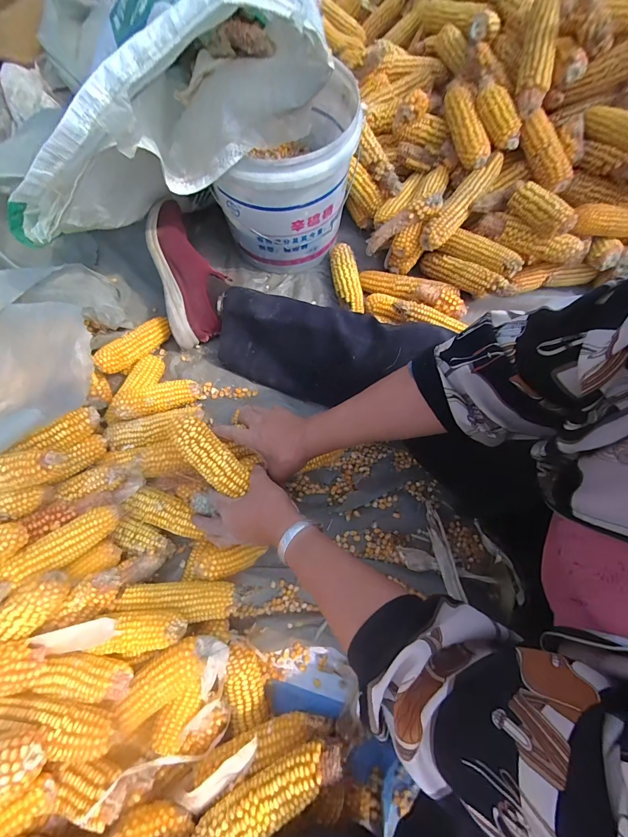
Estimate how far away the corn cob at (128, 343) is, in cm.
60.9
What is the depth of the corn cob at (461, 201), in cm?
64.8
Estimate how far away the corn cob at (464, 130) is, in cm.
63.9
